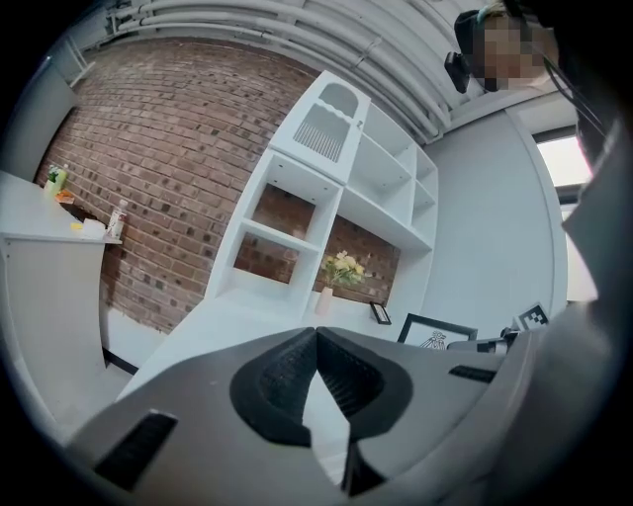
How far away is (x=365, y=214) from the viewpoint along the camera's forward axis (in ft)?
2.20

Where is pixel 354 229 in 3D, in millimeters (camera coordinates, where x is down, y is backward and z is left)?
(-128, -907, -248)

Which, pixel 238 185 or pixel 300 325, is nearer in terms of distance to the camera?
pixel 300 325

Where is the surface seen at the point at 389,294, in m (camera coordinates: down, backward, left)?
(0.337, -1.050, -0.570)

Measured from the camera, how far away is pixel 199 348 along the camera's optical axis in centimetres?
17.8

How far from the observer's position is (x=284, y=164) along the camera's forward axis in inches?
17.94

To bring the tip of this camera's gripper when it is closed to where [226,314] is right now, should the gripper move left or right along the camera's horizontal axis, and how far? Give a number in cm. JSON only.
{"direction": "left", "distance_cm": 22.5}

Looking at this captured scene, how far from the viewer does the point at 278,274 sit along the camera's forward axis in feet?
2.39

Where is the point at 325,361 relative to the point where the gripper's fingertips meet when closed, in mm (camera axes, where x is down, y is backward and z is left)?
(26, 19, 0)

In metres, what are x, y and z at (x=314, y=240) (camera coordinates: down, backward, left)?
(-0.036, -0.553, 0.003)

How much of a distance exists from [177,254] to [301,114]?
790 millimetres

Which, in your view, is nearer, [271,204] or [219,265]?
[219,265]

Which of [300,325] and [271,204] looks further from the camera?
[271,204]

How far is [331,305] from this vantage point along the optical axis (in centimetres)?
74.1

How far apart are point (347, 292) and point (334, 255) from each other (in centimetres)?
24.9

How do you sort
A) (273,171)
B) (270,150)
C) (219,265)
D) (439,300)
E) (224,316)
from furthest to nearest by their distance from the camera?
(439,300) → (273,171) → (270,150) → (219,265) → (224,316)

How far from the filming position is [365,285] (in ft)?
3.11

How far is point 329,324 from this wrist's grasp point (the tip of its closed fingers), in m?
0.47

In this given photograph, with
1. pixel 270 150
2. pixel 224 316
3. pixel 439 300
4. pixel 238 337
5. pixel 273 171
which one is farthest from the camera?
pixel 439 300

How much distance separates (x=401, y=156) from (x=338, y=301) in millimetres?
1009

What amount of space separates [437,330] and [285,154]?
0.62 metres

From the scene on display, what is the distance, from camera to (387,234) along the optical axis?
31.70 inches

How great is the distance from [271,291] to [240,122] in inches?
36.52

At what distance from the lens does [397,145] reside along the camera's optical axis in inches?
31.46

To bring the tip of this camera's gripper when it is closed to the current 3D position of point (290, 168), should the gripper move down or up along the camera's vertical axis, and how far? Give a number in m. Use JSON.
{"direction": "up", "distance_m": 0.336}

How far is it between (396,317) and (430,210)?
72.8 cm

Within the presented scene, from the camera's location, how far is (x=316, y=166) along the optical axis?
45.5 cm
